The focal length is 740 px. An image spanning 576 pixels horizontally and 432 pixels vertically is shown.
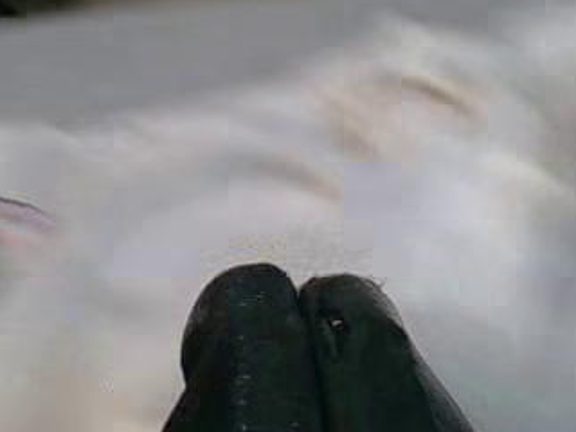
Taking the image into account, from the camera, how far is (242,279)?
87mm

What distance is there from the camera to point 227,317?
79 millimetres

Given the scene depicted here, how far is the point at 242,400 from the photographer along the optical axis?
0.065 m

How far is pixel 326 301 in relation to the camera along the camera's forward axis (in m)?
0.084

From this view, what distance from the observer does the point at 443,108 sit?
0.264m

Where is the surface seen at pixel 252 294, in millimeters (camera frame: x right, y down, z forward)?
(-4, 9, 83)

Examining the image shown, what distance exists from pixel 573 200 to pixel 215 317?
0.193m

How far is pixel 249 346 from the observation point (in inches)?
2.87

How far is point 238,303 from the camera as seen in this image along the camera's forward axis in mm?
82

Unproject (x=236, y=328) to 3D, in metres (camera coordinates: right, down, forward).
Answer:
(-0.005, 0.012, 0.076)

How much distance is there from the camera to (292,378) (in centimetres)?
7.0

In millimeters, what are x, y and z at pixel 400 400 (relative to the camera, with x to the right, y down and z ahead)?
(10, 17, 68)

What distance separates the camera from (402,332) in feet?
0.265
